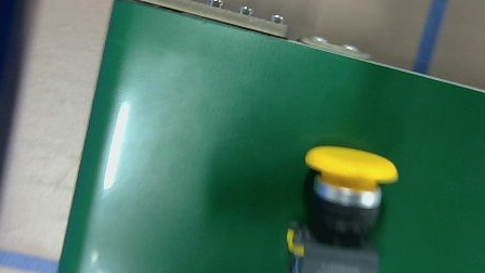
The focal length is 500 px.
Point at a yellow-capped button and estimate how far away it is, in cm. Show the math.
Location: (355, 169)
Opposite edges: (305, 159), (397, 177)
Apparent size = sqrt((397 - 305)**2 + (177 - 159)**2) = 94 px
Real size ~ 4.3 cm
Distance = focal length * real size / apparent size = 500 * 4.3 / 94 = 22.9 cm
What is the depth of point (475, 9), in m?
0.298
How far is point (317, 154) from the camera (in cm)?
22.9
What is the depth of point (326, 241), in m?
0.222
